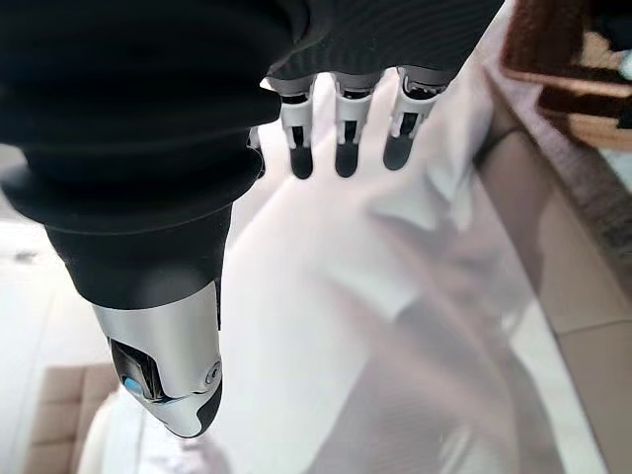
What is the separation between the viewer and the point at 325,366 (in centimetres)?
28.9

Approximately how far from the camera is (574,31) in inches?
15.08

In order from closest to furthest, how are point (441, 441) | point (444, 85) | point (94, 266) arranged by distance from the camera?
point (94, 266)
point (444, 85)
point (441, 441)

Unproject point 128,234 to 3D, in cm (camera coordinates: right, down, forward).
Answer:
(-3.4, -0.4, 6.0)

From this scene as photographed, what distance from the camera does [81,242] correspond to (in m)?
0.06

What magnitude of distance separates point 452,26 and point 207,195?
67mm

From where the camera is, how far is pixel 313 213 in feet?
1.25

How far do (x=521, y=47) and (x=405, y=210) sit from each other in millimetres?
269

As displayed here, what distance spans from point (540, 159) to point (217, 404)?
17.23 inches

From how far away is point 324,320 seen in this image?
311 mm

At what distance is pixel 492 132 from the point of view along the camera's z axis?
1.343 feet

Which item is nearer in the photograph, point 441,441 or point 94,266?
point 94,266

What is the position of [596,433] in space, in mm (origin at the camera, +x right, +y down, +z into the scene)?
(240, 148, 249)

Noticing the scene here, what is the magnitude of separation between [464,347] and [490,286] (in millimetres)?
72

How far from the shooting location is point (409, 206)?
38.7cm

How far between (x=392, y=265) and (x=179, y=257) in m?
0.30

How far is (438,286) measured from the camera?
1.114 feet

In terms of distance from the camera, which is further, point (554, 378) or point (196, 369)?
point (554, 378)

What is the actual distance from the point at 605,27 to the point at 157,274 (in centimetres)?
55.6

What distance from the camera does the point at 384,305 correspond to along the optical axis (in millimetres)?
316

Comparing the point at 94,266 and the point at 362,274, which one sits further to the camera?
the point at 362,274

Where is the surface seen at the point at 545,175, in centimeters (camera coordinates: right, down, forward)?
(27.8, -8.9, 35.6)

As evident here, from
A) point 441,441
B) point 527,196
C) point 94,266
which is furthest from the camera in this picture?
point 527,196
